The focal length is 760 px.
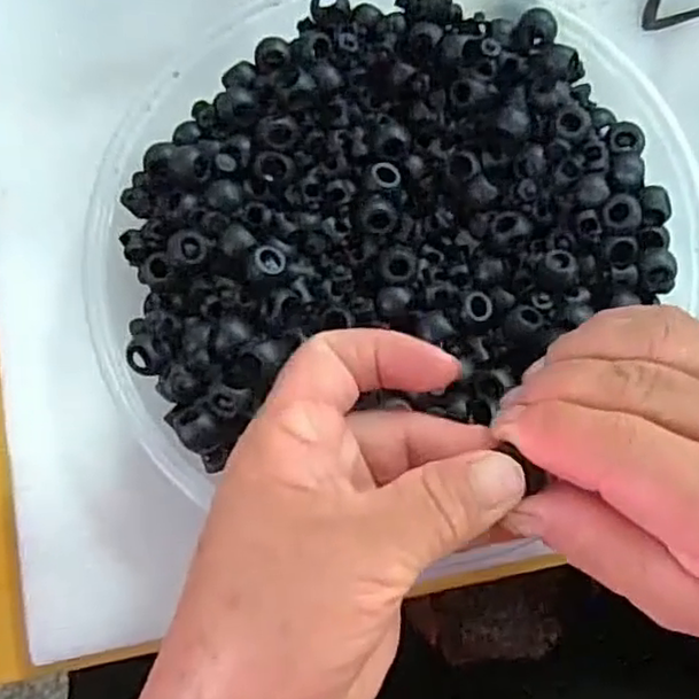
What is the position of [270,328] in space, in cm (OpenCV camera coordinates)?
(-2.8, -0.8, 27.9)

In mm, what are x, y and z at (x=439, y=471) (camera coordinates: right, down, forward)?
(23, 32, 197)

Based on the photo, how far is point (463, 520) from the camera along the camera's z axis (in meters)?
0.192

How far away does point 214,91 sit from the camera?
12.46 inches

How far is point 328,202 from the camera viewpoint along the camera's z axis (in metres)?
0.302

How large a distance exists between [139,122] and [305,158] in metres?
0.066

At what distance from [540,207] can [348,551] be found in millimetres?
168

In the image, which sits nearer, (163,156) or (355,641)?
(355,641)

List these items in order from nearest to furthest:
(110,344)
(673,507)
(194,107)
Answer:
1. (673,507)
2. (110,344)
3. (194,107)

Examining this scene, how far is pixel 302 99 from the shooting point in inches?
11.89

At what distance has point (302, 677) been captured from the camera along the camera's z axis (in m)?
0.176

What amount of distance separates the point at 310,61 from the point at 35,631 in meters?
0.248

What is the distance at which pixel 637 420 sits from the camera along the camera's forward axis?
0.181 m

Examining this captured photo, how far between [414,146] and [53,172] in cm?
15.7

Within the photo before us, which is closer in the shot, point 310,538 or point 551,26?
point 310,538

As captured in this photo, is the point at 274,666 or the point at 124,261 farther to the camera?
the point at 124,261

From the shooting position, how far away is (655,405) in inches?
7.19

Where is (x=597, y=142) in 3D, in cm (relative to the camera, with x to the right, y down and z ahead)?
(9.6, -8.0, 28.3)

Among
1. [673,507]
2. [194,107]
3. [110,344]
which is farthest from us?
[194,107]

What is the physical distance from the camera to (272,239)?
0.957ft

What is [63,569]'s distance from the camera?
12.39 inches

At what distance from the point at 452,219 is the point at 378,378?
4.10 inches

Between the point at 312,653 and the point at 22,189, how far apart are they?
0.250 meters
